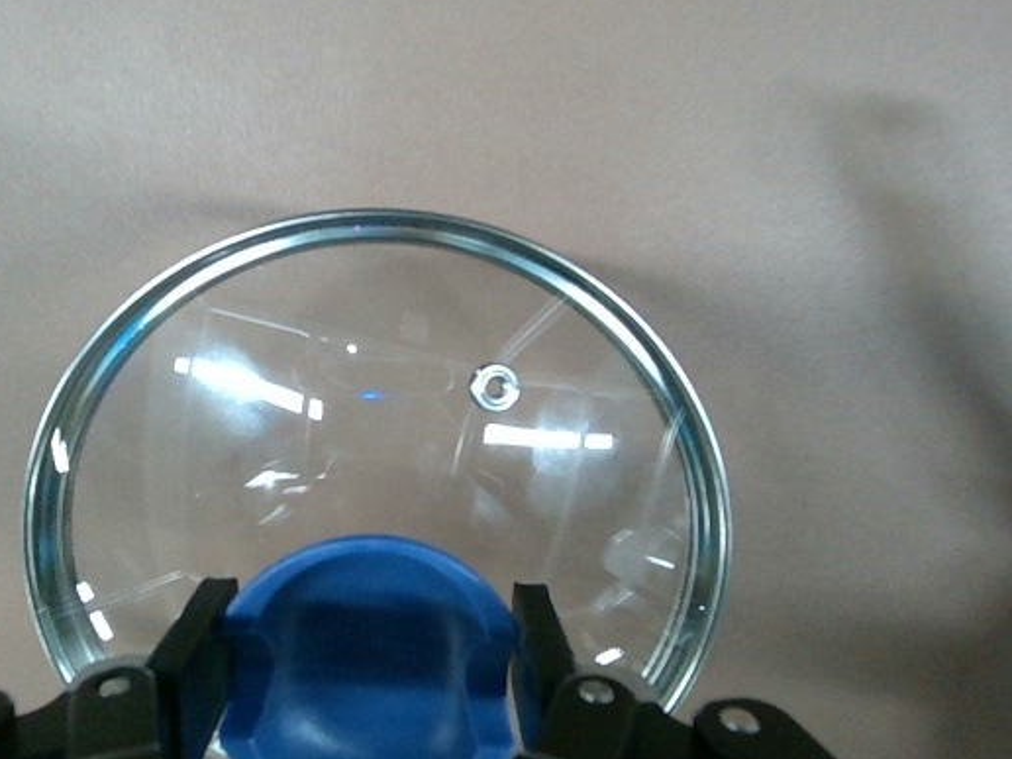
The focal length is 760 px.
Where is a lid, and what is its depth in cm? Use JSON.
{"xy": [418, 377], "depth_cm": 26.6}
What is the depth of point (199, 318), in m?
0.261
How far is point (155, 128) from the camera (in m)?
0.261
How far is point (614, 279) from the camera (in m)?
0.267
